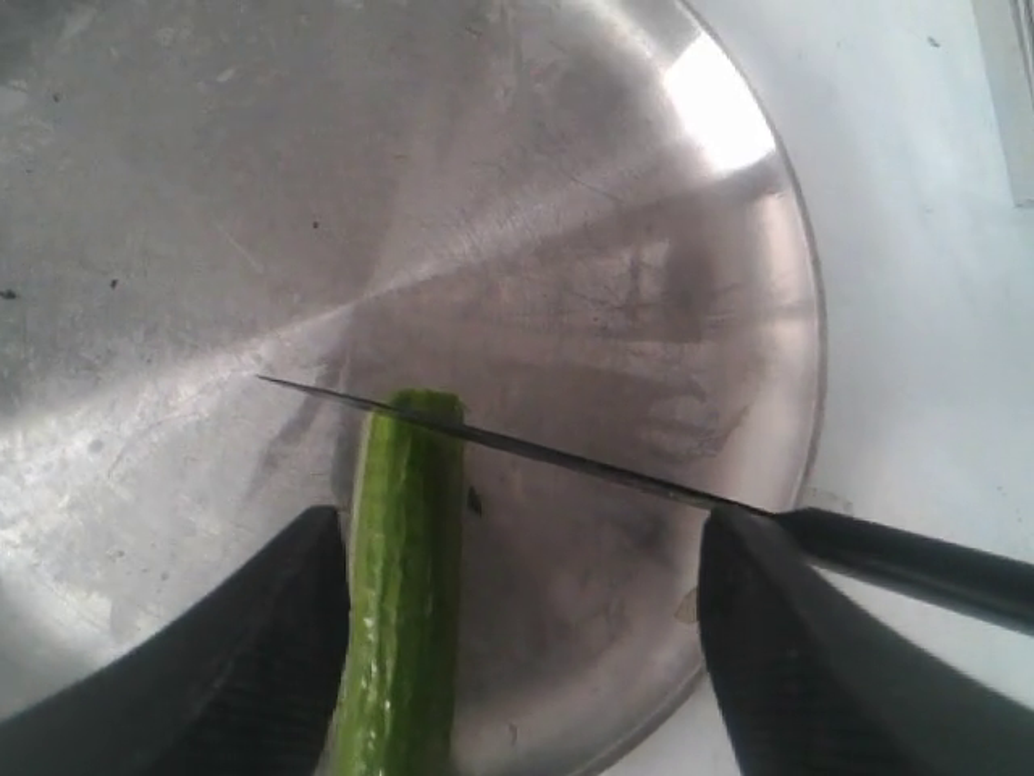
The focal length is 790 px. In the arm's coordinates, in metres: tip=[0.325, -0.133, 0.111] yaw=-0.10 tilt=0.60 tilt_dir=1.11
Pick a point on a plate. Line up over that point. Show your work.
Plate: pixel (533, 212)
Going straight down, the gripper lands at: (456, 546)
Offset right in the image: about 0.022 m
Offset up in the image: about 0.088 m
Image right, in the arm's axes = (cos(yaw), sin(yaw)) = (cos(-0.10), sin(-0.10)) = (0.995, -0.100)
Image up, in the arm's axes = (-sin(yaw), cos(yaw)) = (0.100, 0.995)
Move = offset right * image right + offset up * image up = 0.022 * (0.995, -0.100) + 0.088 * (0.100, 0.995) = (0.031, 0.085) m
Goal = tip + move = (0.325, -0.133) + (0.031, 0.085) = (0.356, -0.048) m
Length of the move = sqrt(0.031^2 + 0.085^2) = 0.090 m
Lined up to begin with (within 0.02 m)? 0.090 >= 0.02, so no
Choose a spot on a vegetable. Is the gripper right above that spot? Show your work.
Vegetable: pixel (401, 600)
Going straight down, the gripper lands at: (456, 546)
Offset right in the image: about -0.013 m
Offset up in the image: about -0.010 m
Image right, in the arm's axes = (cos(yaw), sin(yaw)) = (cos(-0.10), sin(-0.10)) = (0.995, -0.100)
Image up, in the arm's axes = (-sin(yaw), cos(yaw)) = (0.100, 0.995)
Move = offset right * image right + offset up * image up = -0.013 * (0.995, -0.100) + (-0.010) * (0.100, 0.995) = (-0.014, -0.009) m
Goal = tip + move = (0.325, -0.133) + (-0.014, -0.009) = (0.311, -0.142) m
Length of the move = sqrt((-0.014)^2 + (-0.009)^2) = 0.017 m
Lined up (within 0.02 m)? 0.017 < 0.02, so yes
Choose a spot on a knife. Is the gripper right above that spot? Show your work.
Knife: pixel (566, 461)
Going straight down, the gripper lands at: (456, 546)
Offset right in the image: about 0.031 m
Offset up in the image: about 0.020 m
Image right, in the arm's axes = (cos(yaw), sin(yaw)) = (cos(-0.10), sin(-0.10)) = (0.995, -0.100)
Image up, in the arm's axes = (-sin(yaw), cos(yaw)) = (0.100, 0.995)
Move = offset right * image right + offset up * image up = 0.031 * (0.995, -0.100) + 0.020 * (0.100, 0.995) = (0.033, 0.017) m
Goal = tip + move = (0.325, -0.133) + (0.033, 0.017) = (0.358, -0.116) m
Length of the move = sqrt(0.033^2 + 0.017^2) = 0.037 m
Lined up (within 0.02 m)? 0.037 >= 0.02, so no
